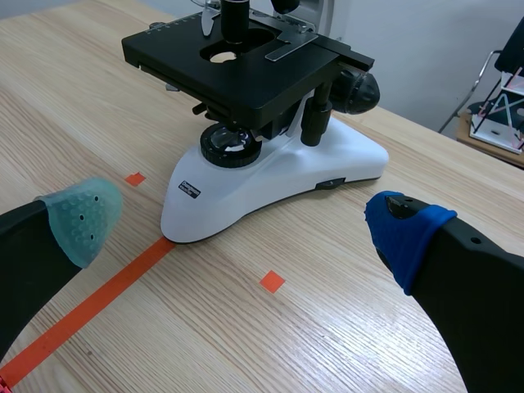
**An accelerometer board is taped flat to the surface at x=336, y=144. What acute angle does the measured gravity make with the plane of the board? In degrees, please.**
74

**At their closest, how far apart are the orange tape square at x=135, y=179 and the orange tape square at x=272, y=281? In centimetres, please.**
20

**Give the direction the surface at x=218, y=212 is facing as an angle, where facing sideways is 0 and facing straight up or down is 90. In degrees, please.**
14

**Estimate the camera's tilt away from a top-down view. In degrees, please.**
41

